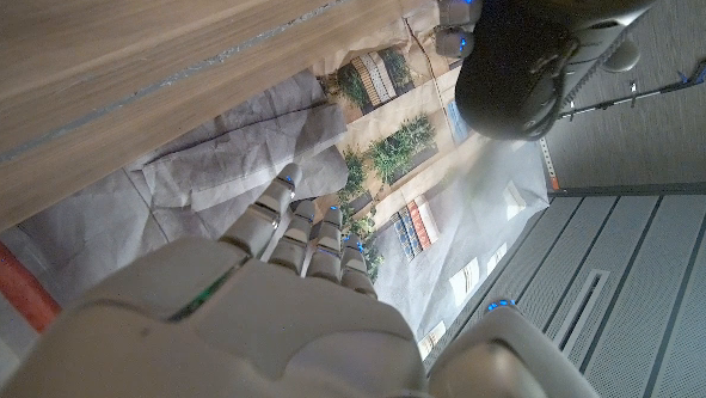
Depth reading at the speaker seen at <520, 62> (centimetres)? 16.5
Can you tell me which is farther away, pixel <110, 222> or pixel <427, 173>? pixel <427, 173>
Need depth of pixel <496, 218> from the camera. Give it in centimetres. 94.7
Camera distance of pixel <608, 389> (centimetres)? 109.5
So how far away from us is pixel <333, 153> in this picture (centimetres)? 64.9
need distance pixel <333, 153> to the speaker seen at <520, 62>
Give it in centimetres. 50.6
